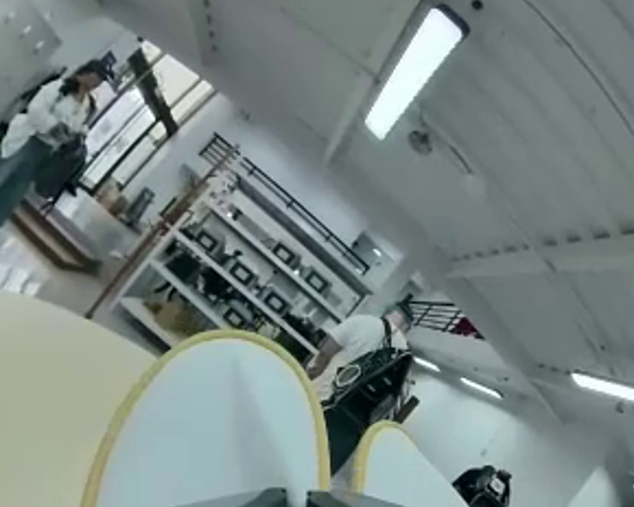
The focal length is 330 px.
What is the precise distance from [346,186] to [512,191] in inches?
75.03

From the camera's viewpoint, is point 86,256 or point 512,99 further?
point 86,256

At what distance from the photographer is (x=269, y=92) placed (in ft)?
12.33

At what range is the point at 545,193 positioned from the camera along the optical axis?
215.7cm

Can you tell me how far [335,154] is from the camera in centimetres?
367.7

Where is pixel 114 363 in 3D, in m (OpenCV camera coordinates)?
(-0.431, 0.220, 0.597)

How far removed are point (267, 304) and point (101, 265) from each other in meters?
2.03

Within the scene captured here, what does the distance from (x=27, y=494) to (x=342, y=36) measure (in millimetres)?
2925

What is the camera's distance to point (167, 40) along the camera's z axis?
144.74 inches

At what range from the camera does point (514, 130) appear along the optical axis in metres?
1.99

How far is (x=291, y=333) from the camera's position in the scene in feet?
10.39

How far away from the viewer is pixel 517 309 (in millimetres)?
3506

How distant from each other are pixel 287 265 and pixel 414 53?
2161 millimetres

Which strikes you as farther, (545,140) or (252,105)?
(252,105)

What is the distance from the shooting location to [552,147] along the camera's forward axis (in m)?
1.86

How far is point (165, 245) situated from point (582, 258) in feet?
11.43

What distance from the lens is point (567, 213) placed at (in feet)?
6.90

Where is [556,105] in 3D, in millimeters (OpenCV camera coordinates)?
(1332, -884, 1639)

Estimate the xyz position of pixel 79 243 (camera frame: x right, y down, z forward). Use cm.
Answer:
(-259.6, -21.1, 317.7)

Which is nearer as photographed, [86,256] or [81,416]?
[81,416]

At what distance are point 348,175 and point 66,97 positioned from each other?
2877 mm

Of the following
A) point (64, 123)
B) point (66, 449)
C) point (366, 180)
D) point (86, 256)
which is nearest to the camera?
point (66, 449)

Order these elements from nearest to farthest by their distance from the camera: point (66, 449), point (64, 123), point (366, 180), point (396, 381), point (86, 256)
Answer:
point (66, 449)
point (396, 381)
point (64, 123)
point (86, 256)
point (366, 180)
